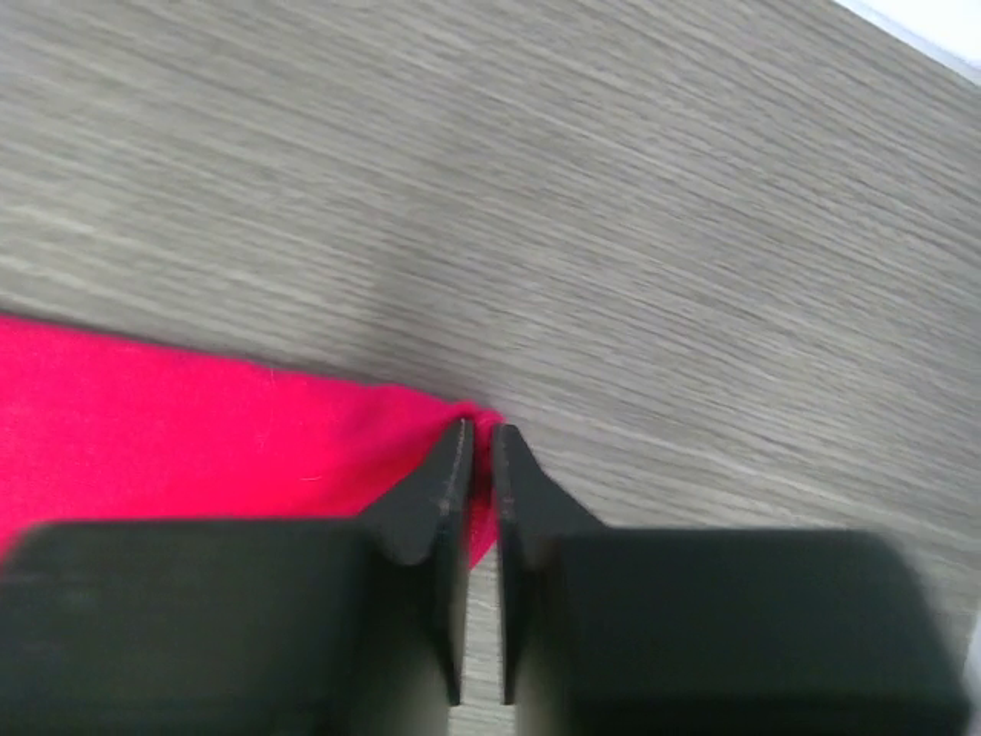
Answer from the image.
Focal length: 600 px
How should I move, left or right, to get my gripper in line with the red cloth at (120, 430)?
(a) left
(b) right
a
